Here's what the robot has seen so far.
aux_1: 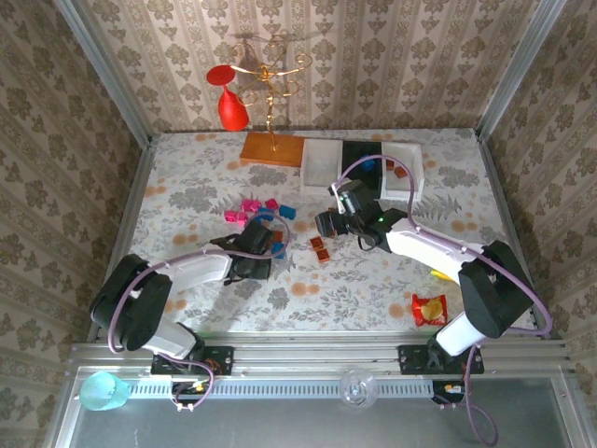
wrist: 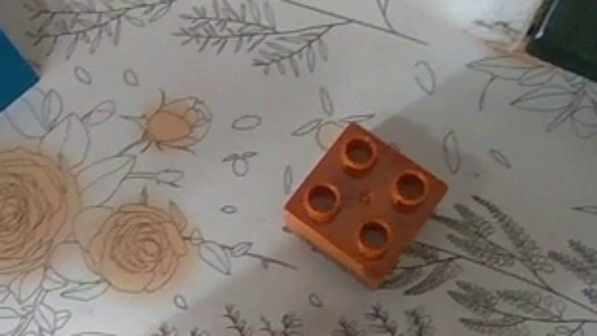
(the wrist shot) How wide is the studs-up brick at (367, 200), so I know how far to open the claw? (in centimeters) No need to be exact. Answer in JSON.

{"answer_cm": 3}

